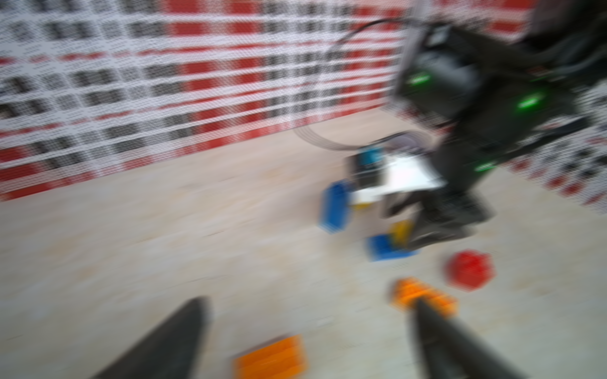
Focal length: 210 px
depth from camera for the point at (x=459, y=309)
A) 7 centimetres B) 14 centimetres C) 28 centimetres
C

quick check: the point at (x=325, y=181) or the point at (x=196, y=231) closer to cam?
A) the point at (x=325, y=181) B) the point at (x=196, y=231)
B

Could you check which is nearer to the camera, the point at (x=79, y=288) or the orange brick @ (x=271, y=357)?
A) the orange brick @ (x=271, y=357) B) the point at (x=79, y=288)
A

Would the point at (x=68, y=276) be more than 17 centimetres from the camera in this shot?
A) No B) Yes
B

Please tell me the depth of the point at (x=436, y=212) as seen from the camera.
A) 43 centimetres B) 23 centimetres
B

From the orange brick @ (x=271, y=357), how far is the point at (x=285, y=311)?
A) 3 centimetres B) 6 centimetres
B

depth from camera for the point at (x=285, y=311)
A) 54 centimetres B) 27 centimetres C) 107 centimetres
B

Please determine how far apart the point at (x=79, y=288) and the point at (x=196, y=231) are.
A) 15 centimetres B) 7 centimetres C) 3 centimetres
A

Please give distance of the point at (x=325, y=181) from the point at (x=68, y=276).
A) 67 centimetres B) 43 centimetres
B

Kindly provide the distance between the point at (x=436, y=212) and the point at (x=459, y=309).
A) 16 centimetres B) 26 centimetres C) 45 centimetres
A

